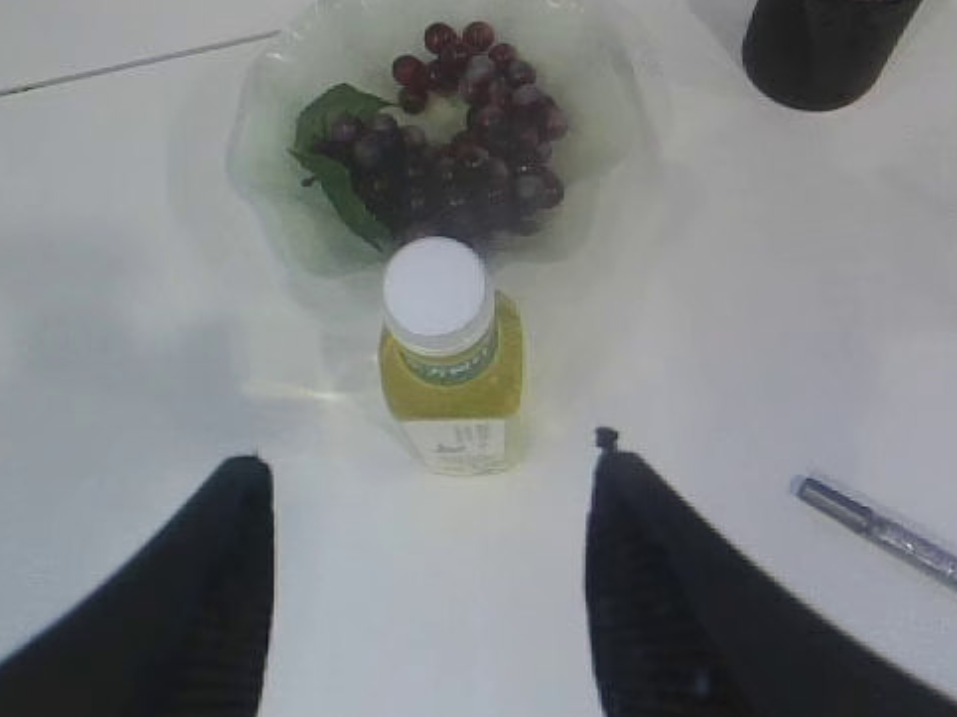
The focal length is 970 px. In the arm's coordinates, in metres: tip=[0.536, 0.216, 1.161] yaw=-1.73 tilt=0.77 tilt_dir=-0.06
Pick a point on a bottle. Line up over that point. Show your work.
Bottle: at (451, 350)
Going straight down, the gripper lands at: (497, 647)
Offset right in the picture ≈ -0.010 m
Offset up in the picture ≈ 0.092 m
Picture right, in the arm's axes = (cos(yaw), sin(yaw)) = (cos(-1.73), sin(-1.73)) = (-0.159, -0.987)
Picture up, in the arm's axes = (-sin(yaw), cos(yaw)) = (0.987, -0.159)
Move = offset right × picture right + offset up × picture up = -0.010 × (-0.159, -0.987) + 0.092 × (0.987, -0.159) = (0.092, -0.005) m
Target = tip + move = (0.536, 0.216) + (0.092, -0.005) = (0.628, 0.211) m
Distance to move = √(0.092² + (-0.005)²) = 0.092 m
Already lined up (within 0.02 m)? 0.092 ≥ 0.02, so no
